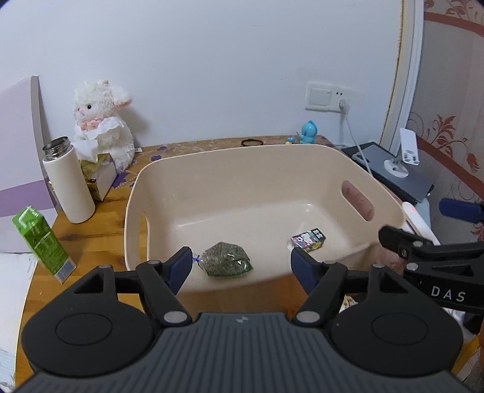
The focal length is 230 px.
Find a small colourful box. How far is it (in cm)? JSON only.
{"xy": [309, 239], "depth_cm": 30.6}
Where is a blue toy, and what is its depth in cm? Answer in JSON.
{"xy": [309, 131], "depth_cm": 60.4}
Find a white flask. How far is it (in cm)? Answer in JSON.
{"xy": [69, 181], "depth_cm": 29.5}
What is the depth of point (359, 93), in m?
0.652
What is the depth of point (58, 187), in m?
0.288
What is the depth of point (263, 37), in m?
0.488
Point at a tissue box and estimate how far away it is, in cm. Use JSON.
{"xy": [97, 175], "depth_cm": 37.6}
